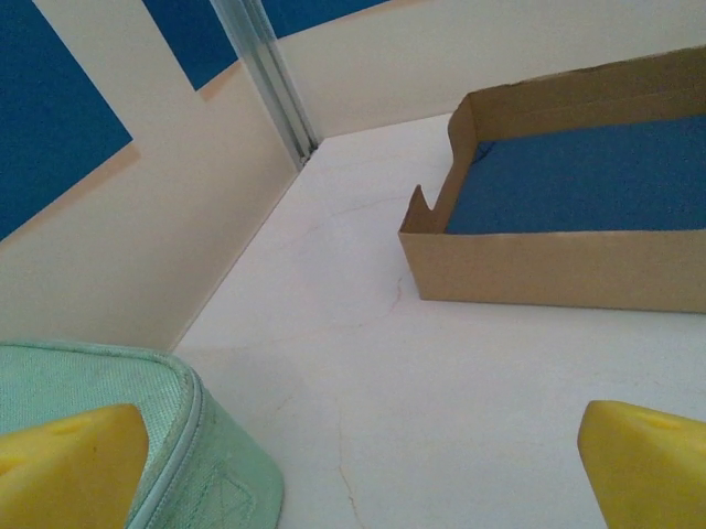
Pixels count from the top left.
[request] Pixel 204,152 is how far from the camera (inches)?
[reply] Around 19.2 inches.
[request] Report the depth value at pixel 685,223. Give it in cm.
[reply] Around 26.2 centimeters.
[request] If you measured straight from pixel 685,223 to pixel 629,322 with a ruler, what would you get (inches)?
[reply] Around 3.3 inches.
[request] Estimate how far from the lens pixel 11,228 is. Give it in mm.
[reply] Around 314 millimeters.
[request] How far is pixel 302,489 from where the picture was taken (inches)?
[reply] Around 8.9 inches.
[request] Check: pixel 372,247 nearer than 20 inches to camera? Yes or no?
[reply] Yes.
